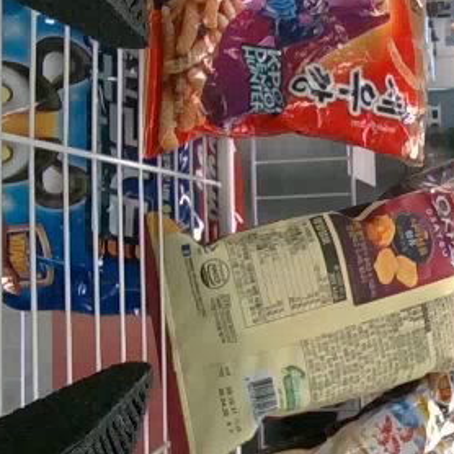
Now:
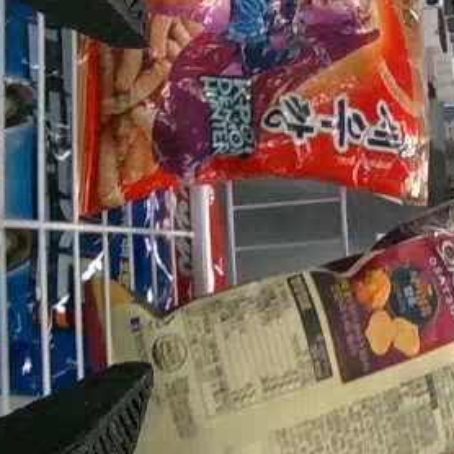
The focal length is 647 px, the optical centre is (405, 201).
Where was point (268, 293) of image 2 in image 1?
[294, 229]
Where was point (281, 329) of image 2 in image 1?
[306, 258]
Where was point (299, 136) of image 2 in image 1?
[320, 100]
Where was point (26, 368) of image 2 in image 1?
[82, 289]
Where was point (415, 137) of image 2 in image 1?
[416, 108]
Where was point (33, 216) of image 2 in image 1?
[86, 161]
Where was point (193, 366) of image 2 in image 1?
[234, 285]
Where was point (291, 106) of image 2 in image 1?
[314, 75]
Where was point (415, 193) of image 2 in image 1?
[413, 155]
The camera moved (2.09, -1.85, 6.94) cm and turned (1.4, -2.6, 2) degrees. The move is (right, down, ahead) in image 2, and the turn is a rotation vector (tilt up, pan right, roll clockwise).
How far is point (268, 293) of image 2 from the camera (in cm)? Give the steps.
Same point in image 1: (294, 229)
Lens distortion: small
Without the rotation = (294, 229) rotated by (-1.4, 2.6, -2) degrees = (325, 248)
Shift in x = 325 - 268 = 57 px
Pixels from centre = 325 - 405 = -80 px
Depth = (focal length · move right - pixels from centre · move ahead) / shift = (647 · 2.09 - (-80) · 6.94) / 57 = (1352.23 - (-555.2)) / 57 = 1907.43 / 57 = 33.5 cm
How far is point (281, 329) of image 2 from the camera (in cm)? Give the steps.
Same point in image 1: (306, 258)
Lens distortion: small
Without the rotation = (306, 258) rotated by (-1.4, 2.6, -2) degrees = (338, 276)
Shift in x = 338 - 281 = 57 px
Pixels from centre = 338 - 405 = -67 px
Depth = (focal length · move right - pixels from centre · move ahead) / shift = (647 · 2.09 - (-67) · 6.94) / 57 = (1352.23 - (-464.98)) / 57 = 1817.21 / 57 = 31.9 cm
